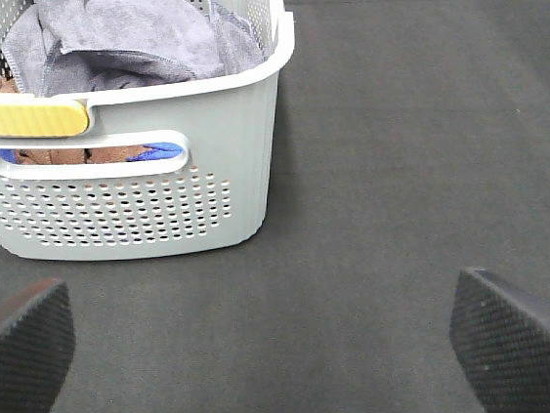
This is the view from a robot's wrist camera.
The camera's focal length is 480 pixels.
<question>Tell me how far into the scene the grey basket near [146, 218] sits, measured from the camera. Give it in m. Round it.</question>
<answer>0.36 metres.</answer>
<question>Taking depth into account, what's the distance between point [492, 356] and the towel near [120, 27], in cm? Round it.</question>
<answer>50 centimetres.</answer>
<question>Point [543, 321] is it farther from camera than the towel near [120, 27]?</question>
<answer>Nope.</answer>
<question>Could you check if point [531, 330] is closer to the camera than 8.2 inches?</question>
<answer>Yep.</answer>
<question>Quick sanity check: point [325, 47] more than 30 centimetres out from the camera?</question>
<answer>Yep.</answer>
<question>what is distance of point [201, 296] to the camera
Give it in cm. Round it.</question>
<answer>40 centimetres.</answer>
